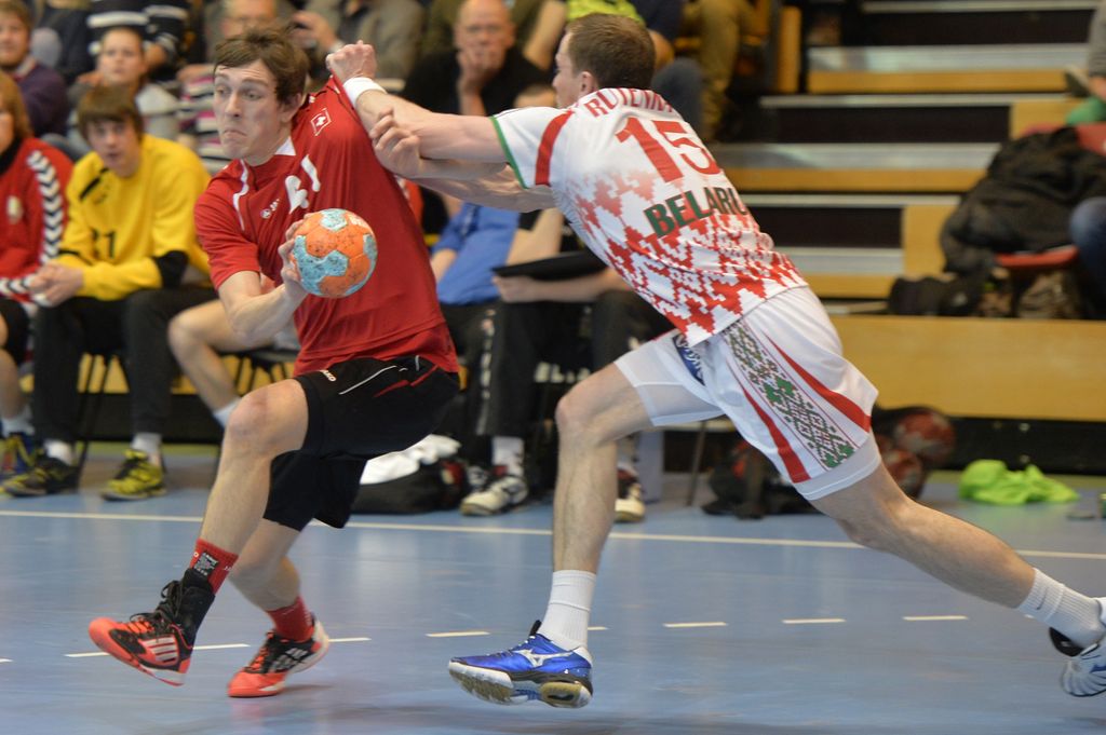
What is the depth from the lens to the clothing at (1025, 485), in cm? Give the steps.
Opposite edges: (958, 482), (1078, 495)
Actual size across the view ≈ 37.4 cm
Size in the image = √((1078 − 958)² + (495 − 482)²) = 121 px
Focal length ≈ 4290 px
Depth = focal length × actual size ÷ size in the image = 4290 × 37.4 ÷ 121 = 1326.0 cm
